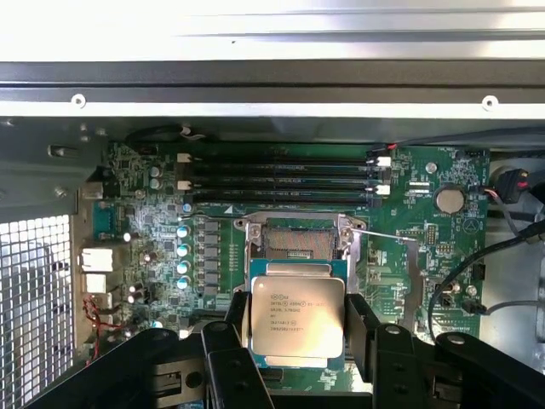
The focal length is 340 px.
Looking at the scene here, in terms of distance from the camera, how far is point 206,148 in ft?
0.878

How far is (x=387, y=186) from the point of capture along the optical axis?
242 millimetres

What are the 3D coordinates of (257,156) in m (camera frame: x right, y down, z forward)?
(-0.011, -0.041, 0.264)

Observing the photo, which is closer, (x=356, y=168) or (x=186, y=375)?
(x=186, y=375)

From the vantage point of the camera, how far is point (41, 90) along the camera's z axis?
117mm

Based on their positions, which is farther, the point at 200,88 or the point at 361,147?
the point at 361,147

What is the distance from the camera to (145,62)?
11.2cm

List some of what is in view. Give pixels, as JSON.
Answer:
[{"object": "thin metal lever", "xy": [379, 234]}]

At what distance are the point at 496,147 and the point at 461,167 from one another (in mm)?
27

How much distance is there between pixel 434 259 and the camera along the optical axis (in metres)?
0.263

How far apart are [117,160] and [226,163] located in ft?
0.302

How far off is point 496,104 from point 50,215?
0.822 ft

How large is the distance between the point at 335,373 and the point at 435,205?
15.7cm

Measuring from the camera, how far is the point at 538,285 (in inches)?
10.74

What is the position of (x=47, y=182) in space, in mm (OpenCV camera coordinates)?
(-128, -15, 188)

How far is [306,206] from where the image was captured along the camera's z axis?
0.266 m

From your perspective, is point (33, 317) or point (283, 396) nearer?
point (283, 396)

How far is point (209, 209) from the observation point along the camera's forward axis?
0.890 feet
